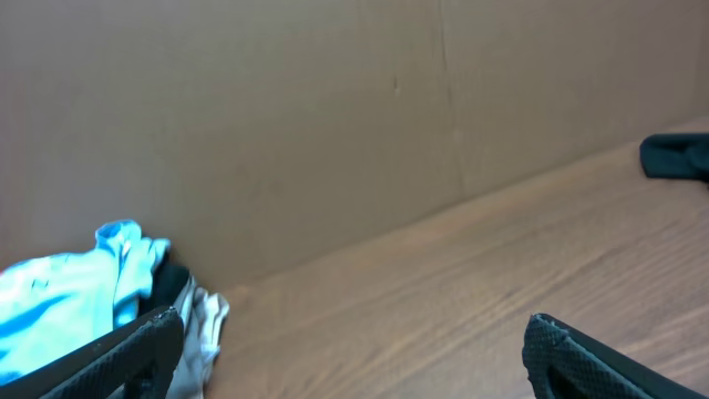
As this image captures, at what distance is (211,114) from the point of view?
0.507 metres

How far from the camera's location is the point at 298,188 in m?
0.588

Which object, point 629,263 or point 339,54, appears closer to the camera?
point 629,263

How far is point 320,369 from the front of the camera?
1.364 ft

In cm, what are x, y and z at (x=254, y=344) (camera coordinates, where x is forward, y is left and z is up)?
(48.1, 13.7, -19.3)

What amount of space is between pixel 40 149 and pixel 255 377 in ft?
1.313

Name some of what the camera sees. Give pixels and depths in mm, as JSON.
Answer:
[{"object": "dark strip", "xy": [676, 155], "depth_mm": 626}]

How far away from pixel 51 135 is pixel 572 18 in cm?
83.6

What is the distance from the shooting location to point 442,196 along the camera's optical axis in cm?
68.5

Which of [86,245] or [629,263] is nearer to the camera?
[629,263]

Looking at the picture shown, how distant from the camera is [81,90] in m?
0.451

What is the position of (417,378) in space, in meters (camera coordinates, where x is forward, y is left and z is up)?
(0.375, -0.064, -0.186)

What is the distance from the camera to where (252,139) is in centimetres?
53.6

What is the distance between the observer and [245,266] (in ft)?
2.001

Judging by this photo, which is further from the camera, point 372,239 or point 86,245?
point 372,239

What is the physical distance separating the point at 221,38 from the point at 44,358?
0.408 meters

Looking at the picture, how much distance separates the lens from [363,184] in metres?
0.620

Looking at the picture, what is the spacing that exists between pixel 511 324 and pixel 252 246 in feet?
1.326
